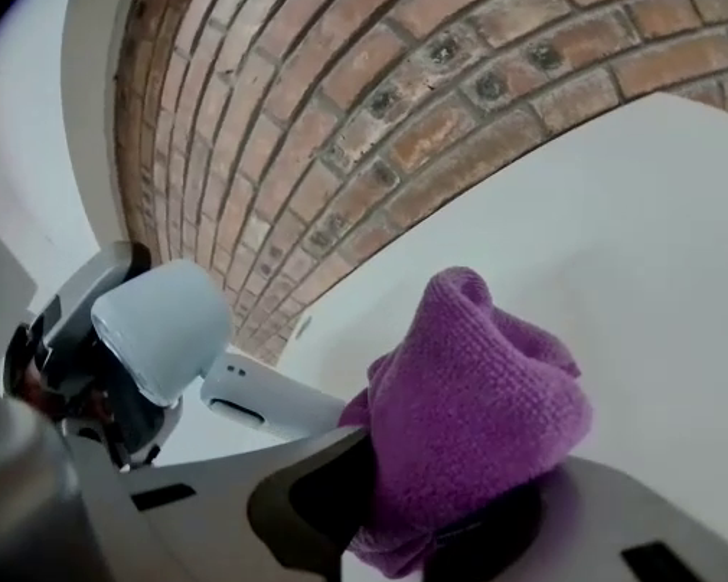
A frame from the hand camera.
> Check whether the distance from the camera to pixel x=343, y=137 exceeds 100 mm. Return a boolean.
True
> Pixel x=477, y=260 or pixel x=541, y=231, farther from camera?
Pixel x=477, y=260.
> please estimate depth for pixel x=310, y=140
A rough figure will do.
284 mm.
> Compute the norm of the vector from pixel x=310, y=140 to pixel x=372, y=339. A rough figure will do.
288 mm.
